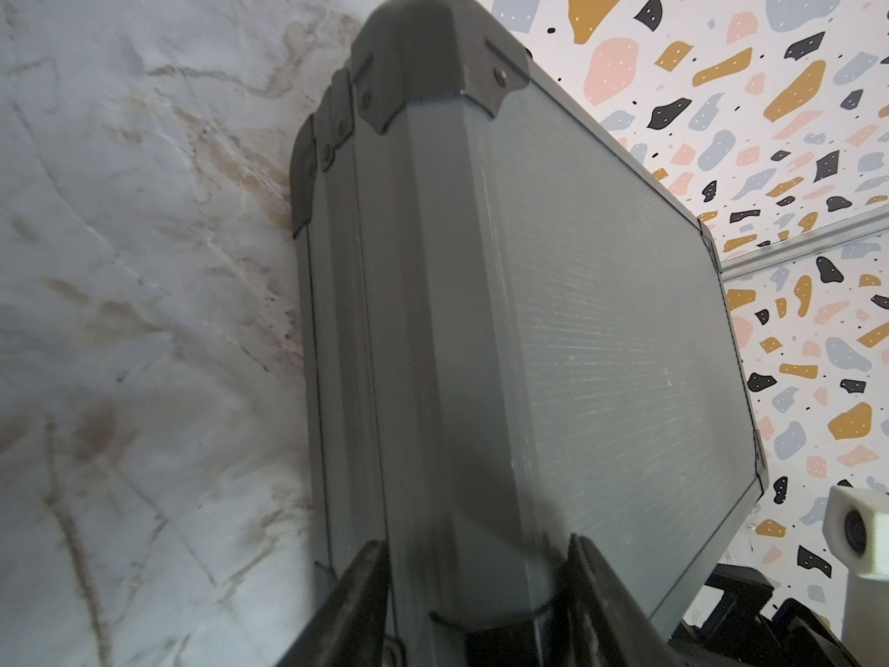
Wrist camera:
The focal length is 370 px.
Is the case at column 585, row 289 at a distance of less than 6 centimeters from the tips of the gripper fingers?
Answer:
nope
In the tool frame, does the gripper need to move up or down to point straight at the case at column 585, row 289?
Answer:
up
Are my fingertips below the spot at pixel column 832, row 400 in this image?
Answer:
yep
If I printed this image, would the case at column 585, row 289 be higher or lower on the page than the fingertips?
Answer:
higher
